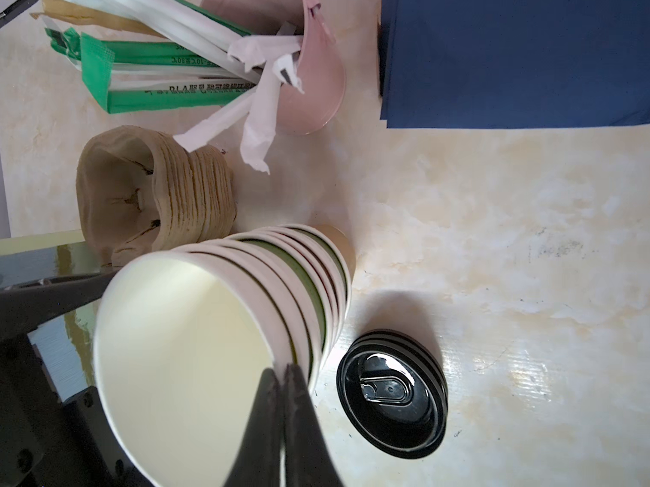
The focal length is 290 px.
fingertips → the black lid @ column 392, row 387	21.2 cm
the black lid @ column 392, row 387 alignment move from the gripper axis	right by 9.7 cm / down by 15.5 cm
